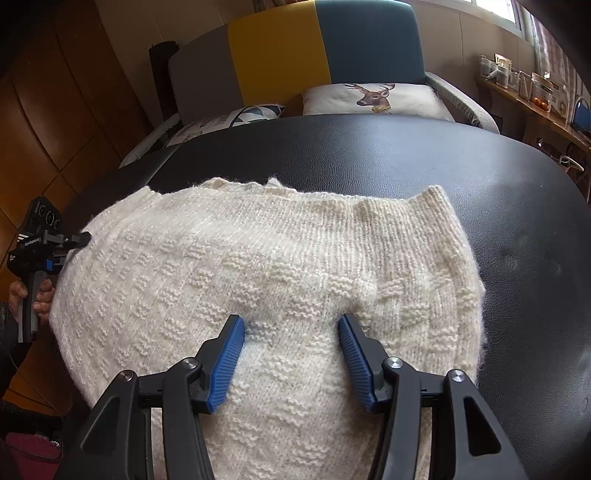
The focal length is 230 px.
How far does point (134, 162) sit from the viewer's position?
504mm

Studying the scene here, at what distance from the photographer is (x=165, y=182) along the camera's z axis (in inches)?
13.11

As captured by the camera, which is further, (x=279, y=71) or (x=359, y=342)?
(x=279, y=71)

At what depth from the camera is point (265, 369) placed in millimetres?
100

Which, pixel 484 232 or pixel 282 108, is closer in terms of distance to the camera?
pixel 484 232

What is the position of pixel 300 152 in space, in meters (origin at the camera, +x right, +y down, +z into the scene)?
(0.014, -0.135, 0.274)

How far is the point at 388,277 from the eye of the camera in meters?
0.12

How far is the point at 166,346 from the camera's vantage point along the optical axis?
4.45 inches

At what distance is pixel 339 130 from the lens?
11.36 inches

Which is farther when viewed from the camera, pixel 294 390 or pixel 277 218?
pixel 277 218

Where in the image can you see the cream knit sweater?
(258, 258)

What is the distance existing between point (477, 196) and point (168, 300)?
288 millimetres

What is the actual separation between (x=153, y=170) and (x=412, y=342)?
0.51 meters

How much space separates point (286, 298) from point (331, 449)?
0.269 feet

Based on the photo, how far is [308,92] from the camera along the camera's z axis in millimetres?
643

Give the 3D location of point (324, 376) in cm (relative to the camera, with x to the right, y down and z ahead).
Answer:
(1.6, 5.5, 9.4)

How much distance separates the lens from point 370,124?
11.25 inches

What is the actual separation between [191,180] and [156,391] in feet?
1.03
